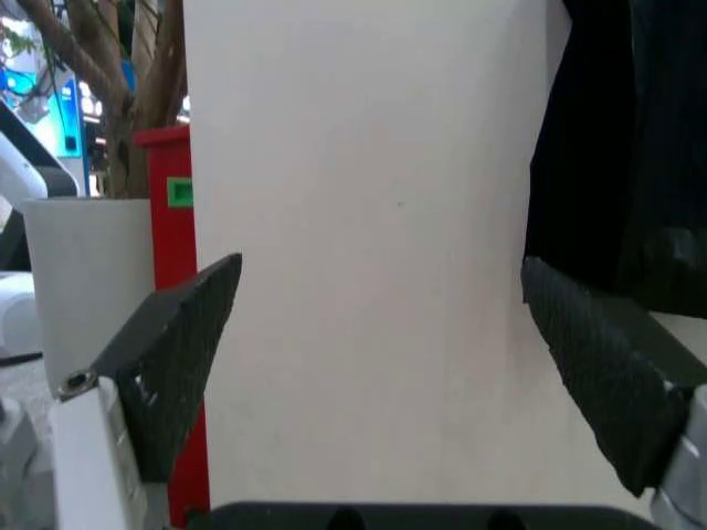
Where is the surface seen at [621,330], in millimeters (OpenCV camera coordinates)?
(63, 11, 84)

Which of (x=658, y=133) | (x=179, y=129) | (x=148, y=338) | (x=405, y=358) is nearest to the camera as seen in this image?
(x=148, y=338)

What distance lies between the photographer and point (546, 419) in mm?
453

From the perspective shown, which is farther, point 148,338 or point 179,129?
point 179,129

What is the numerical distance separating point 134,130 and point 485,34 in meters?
0.76

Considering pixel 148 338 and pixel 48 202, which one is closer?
pixel 148 338

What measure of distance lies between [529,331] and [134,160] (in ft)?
2.76

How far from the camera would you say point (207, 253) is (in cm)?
47.7

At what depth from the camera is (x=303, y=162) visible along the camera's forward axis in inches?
17.63

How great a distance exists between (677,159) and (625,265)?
0.09m

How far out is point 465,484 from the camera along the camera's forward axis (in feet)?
1.56

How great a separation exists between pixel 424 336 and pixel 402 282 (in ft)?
0.20

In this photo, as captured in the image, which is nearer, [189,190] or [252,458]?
[252,458]

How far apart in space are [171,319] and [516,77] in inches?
17.03

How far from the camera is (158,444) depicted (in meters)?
0.08

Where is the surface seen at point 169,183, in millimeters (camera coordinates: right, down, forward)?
(-325, -111, 632)

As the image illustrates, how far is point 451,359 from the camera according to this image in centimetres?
45.8

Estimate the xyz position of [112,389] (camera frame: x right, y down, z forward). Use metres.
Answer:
(-0.046, 0.017, 0.068)

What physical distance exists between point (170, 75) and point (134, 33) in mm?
156

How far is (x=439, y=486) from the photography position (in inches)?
18.97

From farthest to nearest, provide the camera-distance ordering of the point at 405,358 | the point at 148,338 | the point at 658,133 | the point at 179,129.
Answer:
the point at 179,129 > the point at 405,358 > the point at 658,133 > the point at 148,338

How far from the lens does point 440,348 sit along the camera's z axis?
0.46 m

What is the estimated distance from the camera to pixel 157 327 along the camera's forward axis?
0.270 feet
